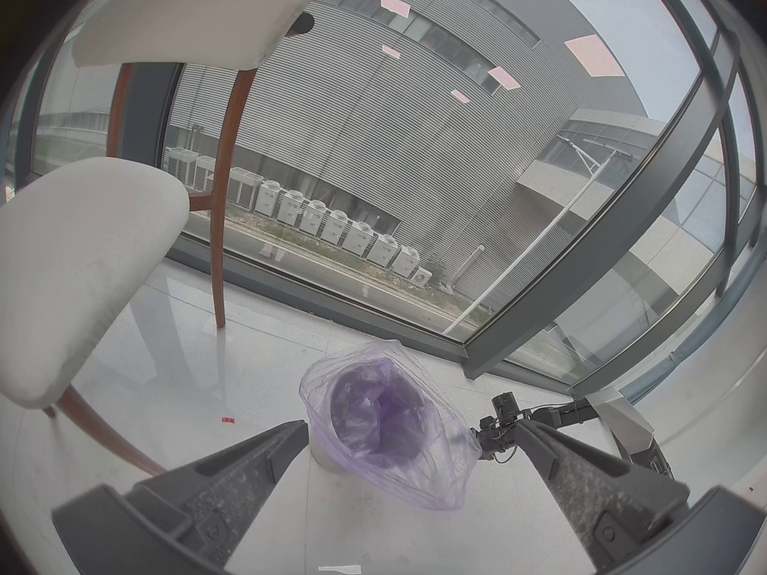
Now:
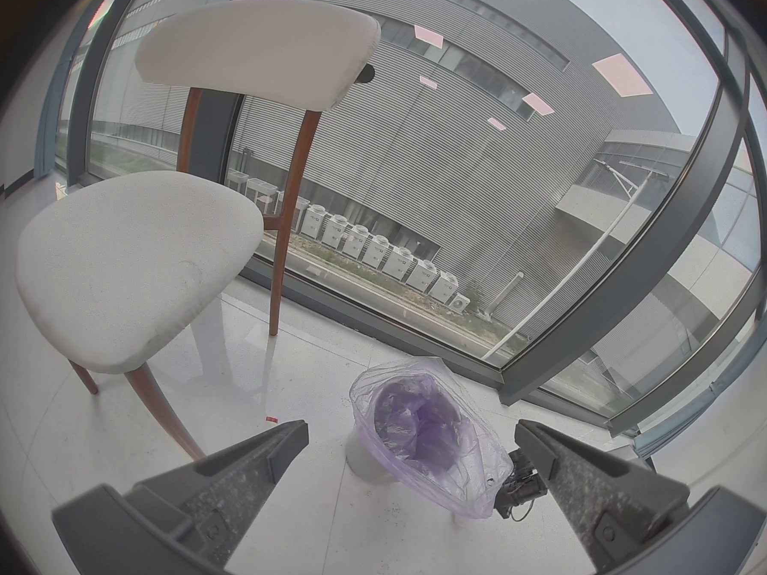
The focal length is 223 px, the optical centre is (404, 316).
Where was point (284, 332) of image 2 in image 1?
[235, 323]
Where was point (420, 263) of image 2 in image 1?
[380, 237]
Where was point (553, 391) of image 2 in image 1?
[517, 362]
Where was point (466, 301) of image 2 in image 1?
[428, 275]
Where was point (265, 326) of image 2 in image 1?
[213, 318]
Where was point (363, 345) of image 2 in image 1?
[323, 329]
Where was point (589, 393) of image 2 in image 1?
[550, 360]
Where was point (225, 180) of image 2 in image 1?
[161, 161]
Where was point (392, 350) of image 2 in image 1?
[353, 331]
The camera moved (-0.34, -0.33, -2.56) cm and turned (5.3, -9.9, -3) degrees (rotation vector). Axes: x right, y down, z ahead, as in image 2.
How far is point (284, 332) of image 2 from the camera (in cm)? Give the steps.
Same point in image 1: (235, 323)
Lens distortion: too large to triangulate
Estimated depth ≈ 66.8 cm
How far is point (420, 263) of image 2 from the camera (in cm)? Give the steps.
Same point in image 1: (380, 237)
Lens distortion: small
Corrected for the turn = (380, 237) rotated by (-5.3, 9.9, 3) degrees = (422, 260)
Parallax in y = 260 - 263 = -3 px, too small to triangulate
Estimated depth ≈ 72.3 cm
